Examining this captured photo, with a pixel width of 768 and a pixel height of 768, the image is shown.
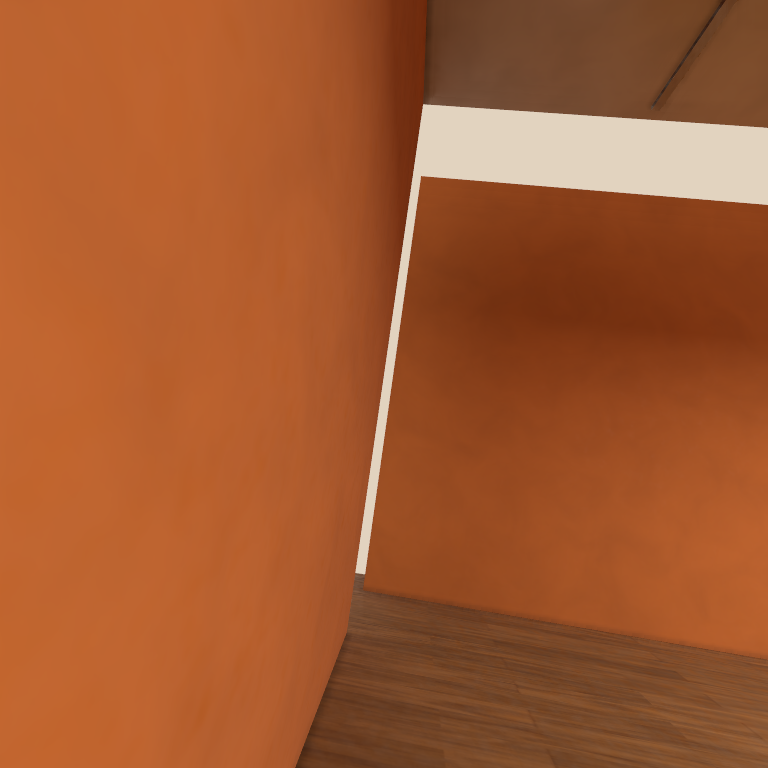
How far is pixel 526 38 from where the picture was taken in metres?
2.31

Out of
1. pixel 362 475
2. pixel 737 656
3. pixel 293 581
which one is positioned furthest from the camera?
pixel 737 656

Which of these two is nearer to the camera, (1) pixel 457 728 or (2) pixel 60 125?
(2) pixel 60 125

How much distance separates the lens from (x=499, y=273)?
11.031ft

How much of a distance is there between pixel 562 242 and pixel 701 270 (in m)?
1.08

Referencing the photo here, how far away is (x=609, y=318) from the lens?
3.23 meters

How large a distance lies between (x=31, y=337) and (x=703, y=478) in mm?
3753

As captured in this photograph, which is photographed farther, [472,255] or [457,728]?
[472,255]

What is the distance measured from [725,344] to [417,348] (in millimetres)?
2319

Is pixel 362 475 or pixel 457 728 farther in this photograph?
pixel 362 475

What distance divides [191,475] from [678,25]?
3099mm

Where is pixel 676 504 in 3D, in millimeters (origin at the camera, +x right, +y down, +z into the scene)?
(2069, 852, 2943)

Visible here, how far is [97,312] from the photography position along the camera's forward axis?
10.95 inches

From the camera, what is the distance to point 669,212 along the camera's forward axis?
3.38 metres

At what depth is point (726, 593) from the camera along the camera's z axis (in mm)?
2814

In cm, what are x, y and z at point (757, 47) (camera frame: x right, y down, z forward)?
(196.3, -176.8, 218.6)

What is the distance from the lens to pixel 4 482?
22.9 cm

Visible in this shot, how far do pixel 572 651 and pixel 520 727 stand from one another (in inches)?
40.24

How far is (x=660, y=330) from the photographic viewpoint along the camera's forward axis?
3.19 metres

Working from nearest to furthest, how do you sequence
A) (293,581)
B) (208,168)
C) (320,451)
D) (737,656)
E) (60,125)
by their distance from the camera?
(60,125) < (208,168) < (293,581) < (320,451) < (737,656)

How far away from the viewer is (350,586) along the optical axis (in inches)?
82.55

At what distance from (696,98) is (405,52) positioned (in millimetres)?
2051

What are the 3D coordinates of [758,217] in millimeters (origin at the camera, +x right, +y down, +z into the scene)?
(2991, -1330, 3322)
